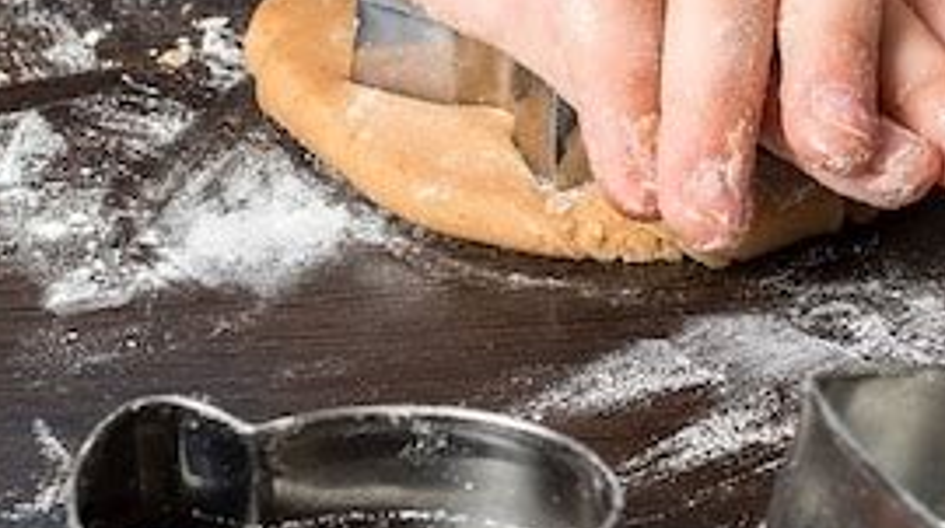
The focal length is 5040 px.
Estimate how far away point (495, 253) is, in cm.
80.5
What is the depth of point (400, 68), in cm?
83.6
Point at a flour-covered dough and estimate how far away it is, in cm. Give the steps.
Position in the image: (463, 145)
Opposite edges: (246, 47), (834, 229)
Size in pixels = √((834 − 246)² + (229 − 47)²) = 616 px
Real size ≈ 10.0 cm
Distance = focal length × real size / size in pixels = 5040 × 10.0 / 616 = 81.8 cm
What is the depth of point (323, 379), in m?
0.761
